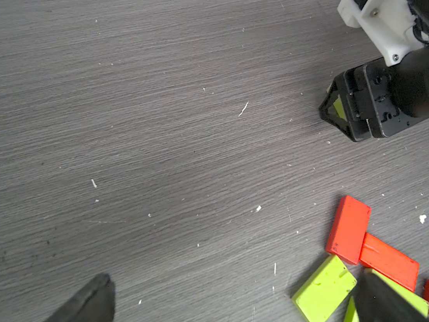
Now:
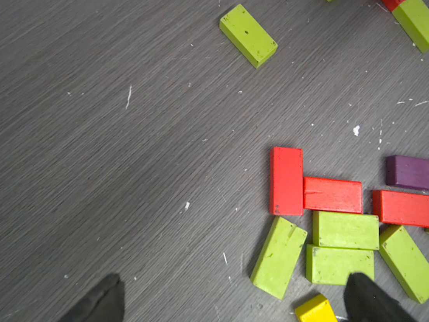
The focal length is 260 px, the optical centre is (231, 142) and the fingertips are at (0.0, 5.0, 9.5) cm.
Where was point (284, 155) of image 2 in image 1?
[354, 206]
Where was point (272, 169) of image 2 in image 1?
[339, 213]
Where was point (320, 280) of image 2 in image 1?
out of view
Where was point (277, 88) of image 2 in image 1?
[360, 152]
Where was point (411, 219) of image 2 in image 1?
out of view
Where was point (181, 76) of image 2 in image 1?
[286, 111]
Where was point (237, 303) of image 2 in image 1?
[272, 315]
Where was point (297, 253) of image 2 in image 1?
[342, 296]
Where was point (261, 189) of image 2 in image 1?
[324, 226]
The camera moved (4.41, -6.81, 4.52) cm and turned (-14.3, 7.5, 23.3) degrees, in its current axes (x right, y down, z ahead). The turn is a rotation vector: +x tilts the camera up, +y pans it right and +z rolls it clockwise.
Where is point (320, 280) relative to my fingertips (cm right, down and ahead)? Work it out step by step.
In image 1: out of view, so can't triangulate
Estimated depth ≈ 23.0 cm
Right of the camera ≈ 7.9 cm
Down from the camera ≈ 11.4 cm
From the fingertips = (right, down, depth) − fingertips = (7.9, 11.4, 23.0) − (0.0, 5.0, 9.5) = (7.9, 6.4, 13.5) cm
Between the fingers? no
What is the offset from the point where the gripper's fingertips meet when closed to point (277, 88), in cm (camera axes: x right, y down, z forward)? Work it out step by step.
In image 1: (360, 152)
Lens distortion: small, but non-square pixels can throw off triangulation
Estimated depth ≈ 27.9 cm
Right of the camera ≈ 5.0 cm
Down from the camera ≈ -5.5 cm
From the fingertips = (right, down, depth) − fingertips = (5.0, -5.5, 27.9) − (0.0, 5.0, 9.5) = (5.0, -10.5, 18.4) cm
Between the fingers? no
